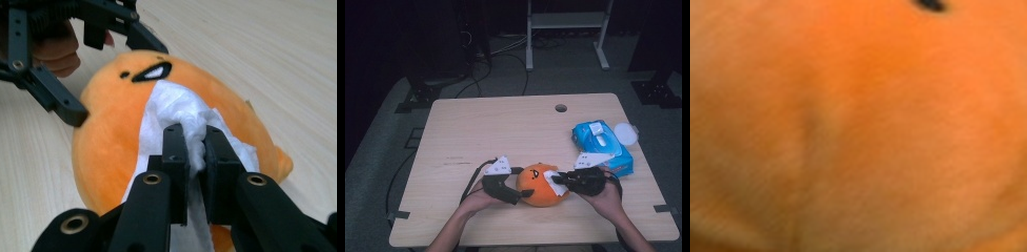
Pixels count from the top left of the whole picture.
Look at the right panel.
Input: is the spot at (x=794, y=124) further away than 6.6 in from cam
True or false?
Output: False
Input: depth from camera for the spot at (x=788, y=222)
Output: 3.1 in
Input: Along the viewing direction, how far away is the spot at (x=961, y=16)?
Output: 3.3 in
